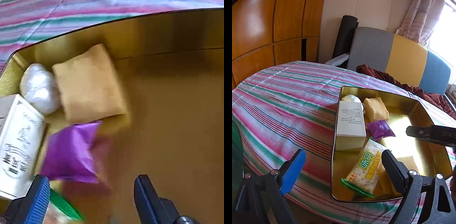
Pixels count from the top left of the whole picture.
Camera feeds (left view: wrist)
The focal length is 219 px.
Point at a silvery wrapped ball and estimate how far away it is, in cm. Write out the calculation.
Position in the image: (38, 88)
Endpoints: (30, 104), (53, 76)
Size in the image = √((53 - 30)² + (104 - 76)²) = 36 px
Real size ≈ 3.9 cm
Distance = focal length · real size / size in the image = 219 · 3.9 / 36 = 23.7 cm
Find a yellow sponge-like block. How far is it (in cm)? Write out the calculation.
Position in the image: (91, 83)
Endpoints: (60, 93), (117, 77)
Size in the image = √((117 - 60)² + (93 - 77)²) = 59 px
Real size ≈ 5.7 cm
Distance = focal length · real size / size in the image = 219 · 5.7 / 59 = 21.2 cm
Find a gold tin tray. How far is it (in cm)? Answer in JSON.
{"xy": [220, 100], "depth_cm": 16.9}
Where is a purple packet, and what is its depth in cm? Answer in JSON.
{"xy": [73, 151], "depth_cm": 16.9}
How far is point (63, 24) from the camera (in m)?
0.338
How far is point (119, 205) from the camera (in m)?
0.166
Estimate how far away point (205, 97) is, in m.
0.177
